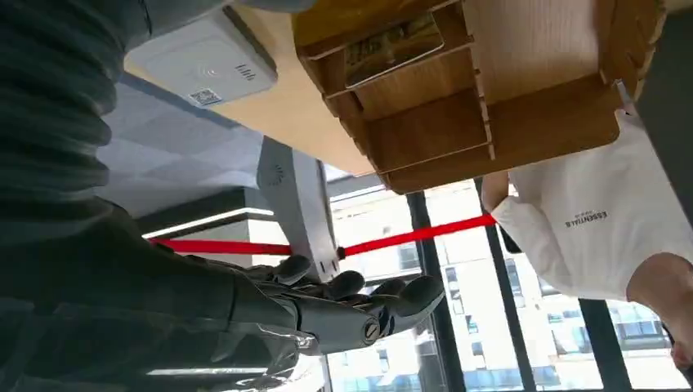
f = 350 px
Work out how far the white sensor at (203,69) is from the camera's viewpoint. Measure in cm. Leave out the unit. 27.8
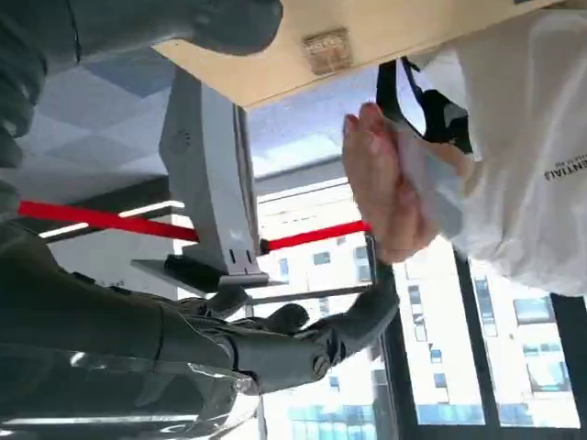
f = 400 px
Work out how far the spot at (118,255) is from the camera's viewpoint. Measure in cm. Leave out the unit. 328.3
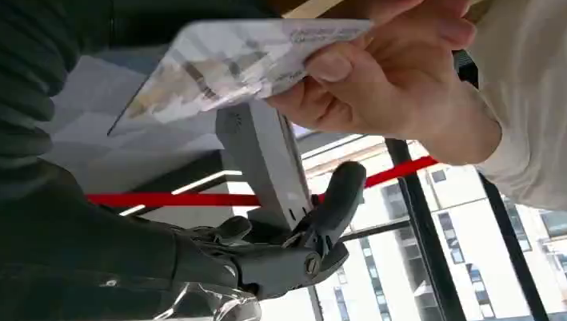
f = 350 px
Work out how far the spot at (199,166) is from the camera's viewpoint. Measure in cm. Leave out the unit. 338.6
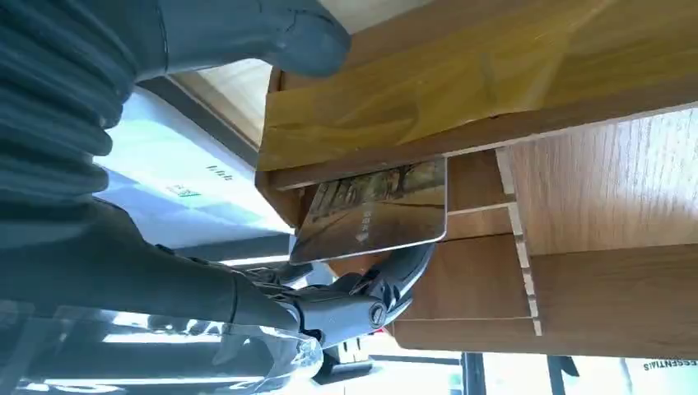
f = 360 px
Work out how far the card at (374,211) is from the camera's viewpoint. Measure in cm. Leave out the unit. 12.6
